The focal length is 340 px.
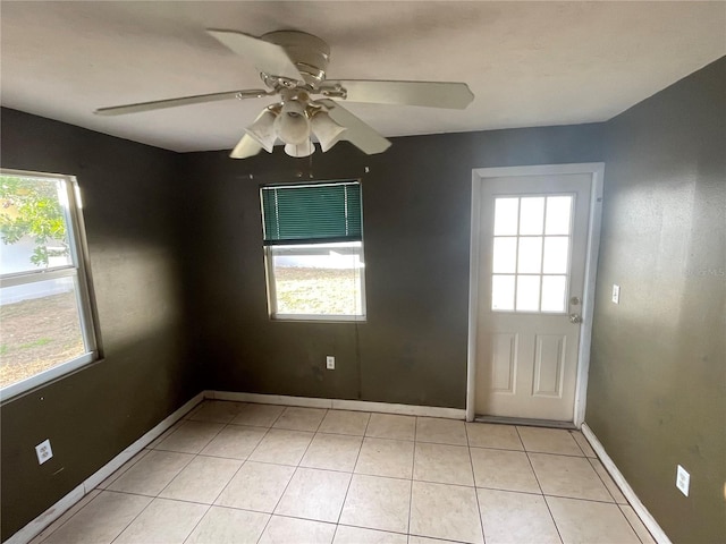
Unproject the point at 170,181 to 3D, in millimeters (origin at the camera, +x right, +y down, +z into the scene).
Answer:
(-1617, -758, 2879)

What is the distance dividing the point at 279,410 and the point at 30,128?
2595 millimetres

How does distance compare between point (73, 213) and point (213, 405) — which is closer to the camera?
point (73, 213)

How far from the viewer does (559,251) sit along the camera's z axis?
2.55 m

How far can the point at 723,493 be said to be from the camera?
1.37m

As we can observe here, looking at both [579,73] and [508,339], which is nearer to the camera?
[579,73]

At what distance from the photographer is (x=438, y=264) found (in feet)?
8.80

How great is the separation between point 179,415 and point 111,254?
1.51 m

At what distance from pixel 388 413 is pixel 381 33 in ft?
8.97

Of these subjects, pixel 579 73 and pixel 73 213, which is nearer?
pixel 579 73

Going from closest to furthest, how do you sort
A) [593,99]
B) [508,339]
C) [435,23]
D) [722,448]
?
[435,23] → [722,448] → [593,99] → [508,339]

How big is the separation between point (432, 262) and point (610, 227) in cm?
119

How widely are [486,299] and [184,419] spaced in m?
2.75

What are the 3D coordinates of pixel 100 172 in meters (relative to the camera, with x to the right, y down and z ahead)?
(-1.74, -0.66, 2.26)

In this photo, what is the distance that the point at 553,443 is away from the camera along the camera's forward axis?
8.25ft

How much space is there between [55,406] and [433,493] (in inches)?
90.1

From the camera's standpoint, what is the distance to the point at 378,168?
105 inches

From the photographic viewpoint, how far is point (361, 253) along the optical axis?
282cm

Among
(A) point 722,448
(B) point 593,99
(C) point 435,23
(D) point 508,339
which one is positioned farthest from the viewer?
(D) point 508,339

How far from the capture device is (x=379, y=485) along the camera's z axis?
2.17m

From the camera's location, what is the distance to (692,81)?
1528mm

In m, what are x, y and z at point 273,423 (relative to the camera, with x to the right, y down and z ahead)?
(-0.75, 1.28, 2.89)

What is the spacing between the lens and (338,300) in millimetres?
2961
